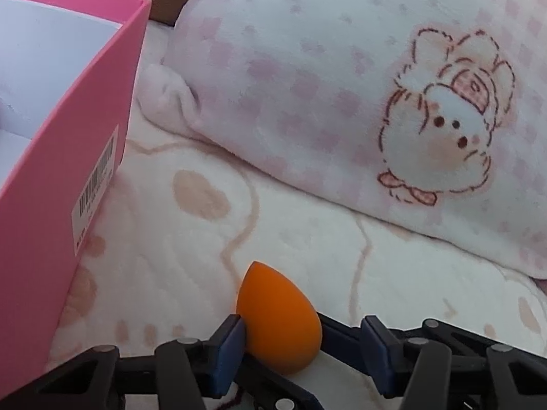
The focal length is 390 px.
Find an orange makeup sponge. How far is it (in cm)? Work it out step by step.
Location: (283, 321)
Edge pixels: (238, 293), (317, 352)
Size in pixels = sqrt((317 - 238)^2 + (352 - 293)^2) = 99 px
Real size: about 4.2 cm
Depth = focal length * real size / size in pixels = 390 * 4.2 / 99 = 16.5 cm
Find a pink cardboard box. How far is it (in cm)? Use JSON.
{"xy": [45, 50], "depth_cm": 13.3}
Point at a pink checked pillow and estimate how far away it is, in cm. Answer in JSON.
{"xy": [485, 85], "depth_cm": 23.8}
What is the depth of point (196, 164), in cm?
22.7
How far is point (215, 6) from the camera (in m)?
0.20
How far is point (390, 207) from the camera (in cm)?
26.7
